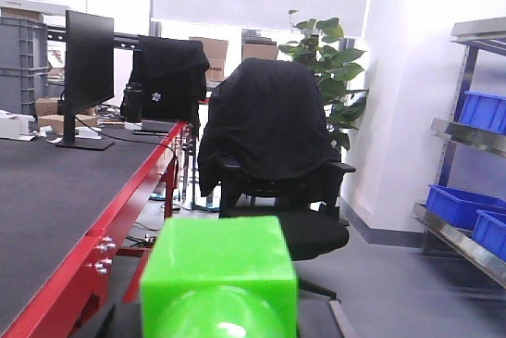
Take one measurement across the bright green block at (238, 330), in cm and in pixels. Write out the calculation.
Physical size: about 3.0 cm
Edges: (143, 330), (295, 330)
Apparent size = 295 - 143 = 152 px
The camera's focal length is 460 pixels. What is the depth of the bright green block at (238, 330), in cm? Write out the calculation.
Distance = focal length * physical size / apparent size = 460 * 3.0 / 152 = 9.1 cm
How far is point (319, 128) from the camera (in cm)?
206.5
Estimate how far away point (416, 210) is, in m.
2.527
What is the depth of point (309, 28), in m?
2.879
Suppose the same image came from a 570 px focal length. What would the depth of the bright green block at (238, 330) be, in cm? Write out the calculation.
Distance = focal length * physical size / apparent size = 570 * 3.0 / 152 = 11.2 cm
